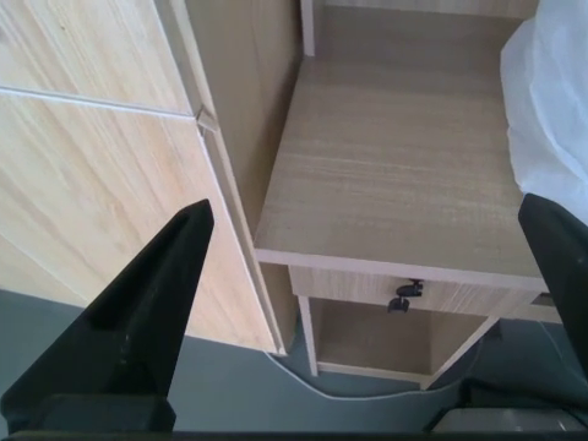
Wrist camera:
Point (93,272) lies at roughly 75.1 centimeters from the camera.
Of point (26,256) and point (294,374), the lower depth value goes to point (26,256).
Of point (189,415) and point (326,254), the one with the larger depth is point (189,415).
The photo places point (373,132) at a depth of 48.3 centimeters.
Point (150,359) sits 8.9 centimeters from the camera.
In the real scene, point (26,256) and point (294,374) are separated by 62.1 centimeters, point to point.
